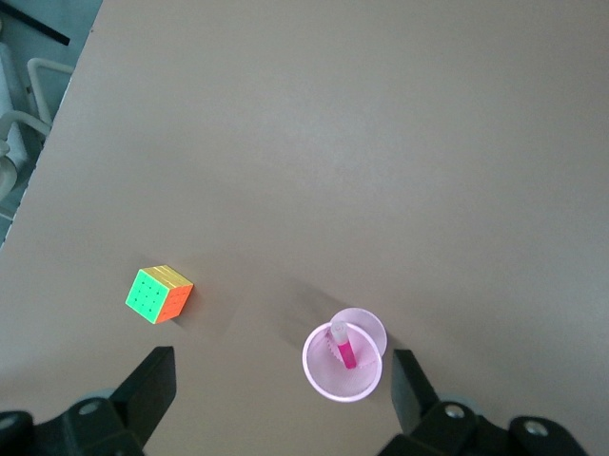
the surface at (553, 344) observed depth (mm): 432
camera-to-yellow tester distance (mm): Not in this picture
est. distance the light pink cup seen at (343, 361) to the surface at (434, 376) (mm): 118
